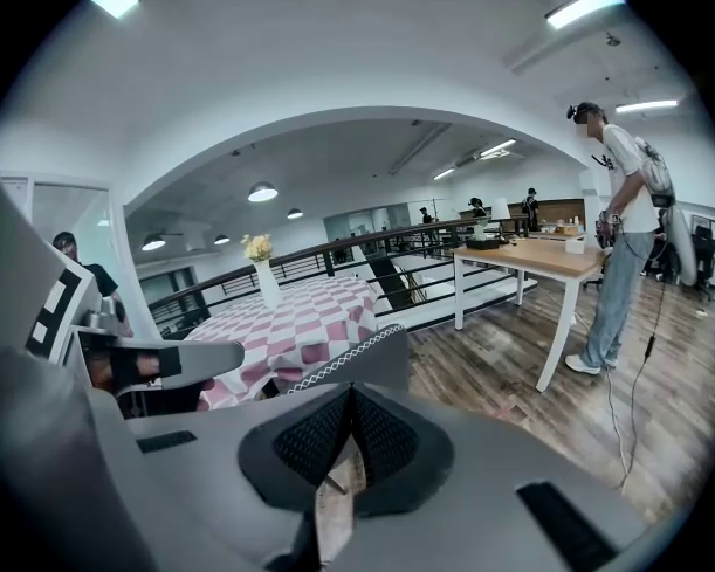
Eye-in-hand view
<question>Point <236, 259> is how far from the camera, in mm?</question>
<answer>5188 millimeters</answer>
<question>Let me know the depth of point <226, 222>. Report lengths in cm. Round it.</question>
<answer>483 centimeters</answer>
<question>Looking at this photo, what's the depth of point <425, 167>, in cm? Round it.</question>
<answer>539 centimeters</answer>
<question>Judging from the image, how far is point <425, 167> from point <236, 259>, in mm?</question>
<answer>7179 millimeters</answer>
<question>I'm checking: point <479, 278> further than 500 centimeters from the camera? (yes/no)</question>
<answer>no</answer>
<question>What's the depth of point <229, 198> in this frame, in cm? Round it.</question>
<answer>432 centimeters</answer>
